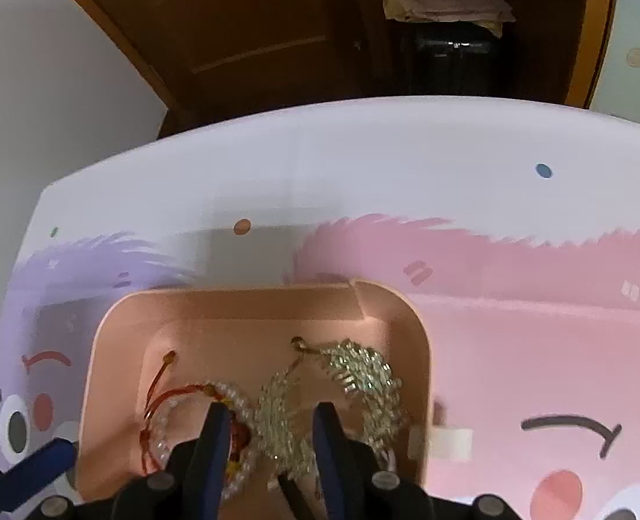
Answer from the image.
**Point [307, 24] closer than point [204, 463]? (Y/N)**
N

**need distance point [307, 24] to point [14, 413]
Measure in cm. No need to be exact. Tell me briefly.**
Point [307, 24] and point [14, 413] are 129 cm apart.

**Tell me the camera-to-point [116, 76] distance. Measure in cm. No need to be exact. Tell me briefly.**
Measured from the camera, point [116, 76] is 102 cm away.

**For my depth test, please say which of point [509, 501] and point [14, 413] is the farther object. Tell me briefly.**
Checking point [509, 501] against point [14, 413], the farther from the camera turns out to be point [14, 413].

